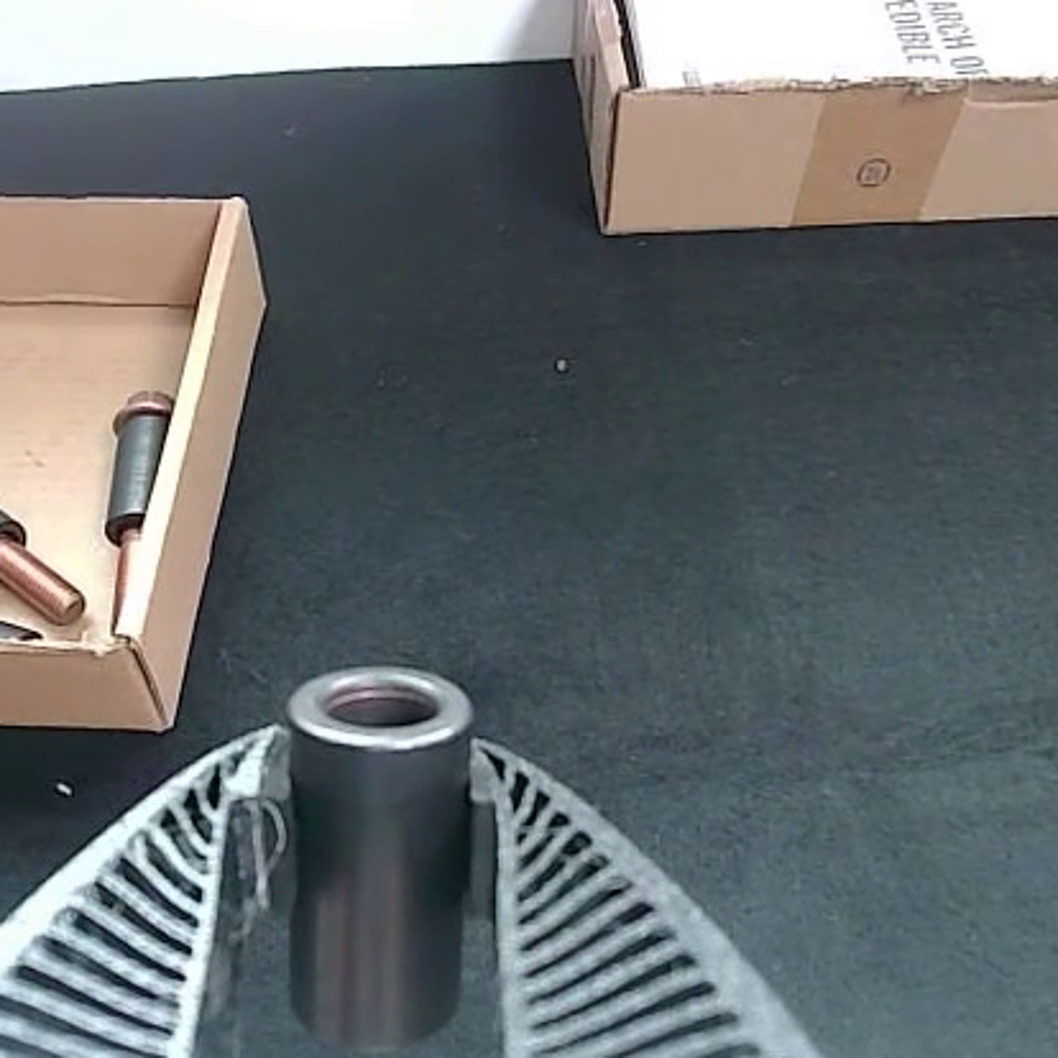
the upright dark sleeve located at (376, 865) width: 1.9 centimetres
the upright dark sleeve located at (376, 865) span: 4.1 centimetres
the upright dark sleeve located at (376, 865) depth (from camera): 12.0 centimetres
